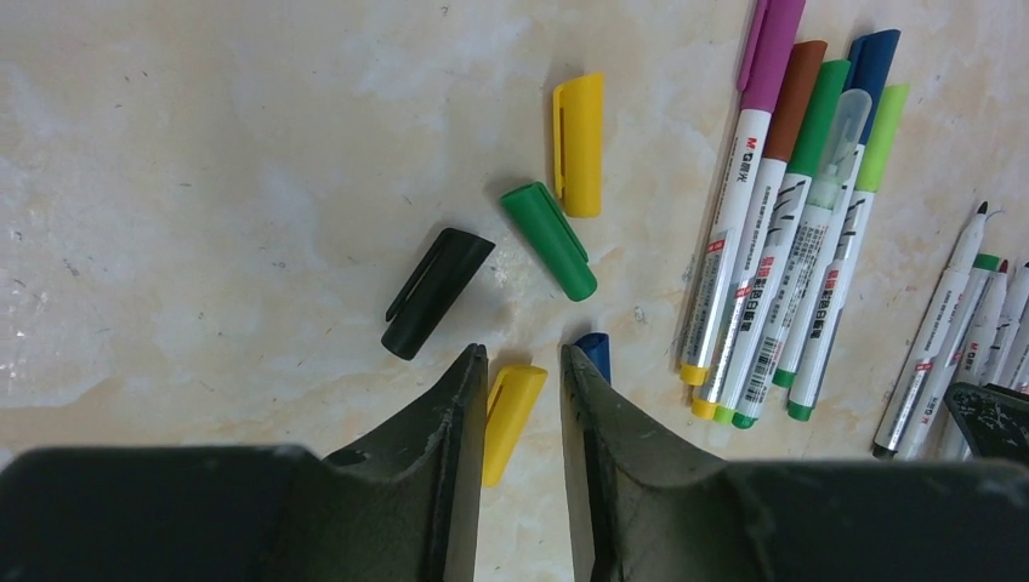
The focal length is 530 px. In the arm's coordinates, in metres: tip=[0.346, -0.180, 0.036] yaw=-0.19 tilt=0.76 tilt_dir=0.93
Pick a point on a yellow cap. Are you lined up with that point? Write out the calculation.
Yellow cap: at (519, 378)
Where the gripper would land if lowered straight down: (497, 338)
Error right in the picture ≈ 0.004 m
Error up in the picture ≈ -0.012 m
Picture right, in the arm's axes = (cos(yaw), sin(yaw)) = (cos(-0.19), sin(-0.19)) = (0.982, -0.189)
Picture up, in the arm's axes = (-sin(yaw), cos(yaw)) = (0.189, 0.982)
Move = error right · picture right + error up · picture up = 0.004 · (0.982, -0.189) + (-0.012) · (0.189, 0.982) = (0.002, -0.013) m
New position = tip + move = (0.346, -0.180) + (0.002, -0.013) = (0.348, -0.193) m
Distance to move = √(0.002² + (-0.013)²) = 0.013 m
Lined up (within 0.02 m)? 0.013 < 0.02, so yes
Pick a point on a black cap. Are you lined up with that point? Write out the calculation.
Black cap: at (459, 251)
Where the gripper would land if lowered straight down: (497, 338)
Error right in the picture ≈ -0.016 m
Error up in the picture ≈ 0.031 m
Picture right, in the arm's axes = (cos(yaw), sin(yaw)) = (cos(-0.19), sin(-0.19)) = (0.982, -0.189)
Picture up, in the arm's axes = (-sin(yaw), cos(yaw)) = (0.189, 0.982)
Move = error right · picture right + error up · picture up = -0.016 · (0.982, -0.189) + 0.031 · (0.189, 0.982) = (-0.010, 0.033) m
New position = tip + move = (0.346, -0.180) + (-0.010, 0.033) = (0.336, -0.147) m
Distance to move = √((-0.010)² + 0.033²) = 0.034 m
Lined up (within 0.02 m)? 0.034 ≥ 0.02, so no
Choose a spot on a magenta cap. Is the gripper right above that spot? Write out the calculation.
Magenta cap: at (773, 43)
Where the gripper would land if lowered straight down: (497, 338)
Error right in the picture ≈ 0.093 m
Error up in the picture ≈ 0.095 m
Picture right, in the arm's axes = (cos(yaw), sin(yaw)) = (cos(-0.19), sin(-0.19)) = (0.982, -0.189)
Picture up, in the arm's axes = (-sin(yaw), cos(yaw)) = (0.189, 0.982)
Move = error right · picture right + error up · picture up = 0.093 · (0.982, -0.189) + 0.095 · (0.189, 0.982) = (0.109, 0.076) m
New position = tip + move = (0.346, -0.180) + (0.109, 0.076) = (0.455, -0.104) m
Distance to move = √(0.109² + 0.076²) = 0.133 m
Lined up (within 0.02 m)? 0.133 ≥ 0.02, so no
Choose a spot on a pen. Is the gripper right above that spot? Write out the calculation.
Pen: at (712, 291)
Where the gripper would land if lowered straight down: (497, 338)
Error right in the picture ≈ 0.078 m
Error up in the picture ≈ 0.011 m
Picture right, in the arm's axes = (cos(yaw), sin(yaw)) = (cos(-0.19), sin(-0.19)) = (0.982, -0.189)
Picture up, in the arm's axes = (-sin(yaw), cos(yaw)) = (0.189, 0.982)
Move = error right · picture right + error up · picture up = 0.078 · (0.982, -0.189) + 0.011 · (0.189, 0.982) = (0.079, -0.004) m
New position = tip + move = (0.346, -0.180) + (0.079, -0.004) = (0.425, -0.184) m
Distance to move = √(0.079² + (-0.004)²) = 0.079 m
Lined up (within 0.02 m)? 0.079 ≥ 0.02, so no
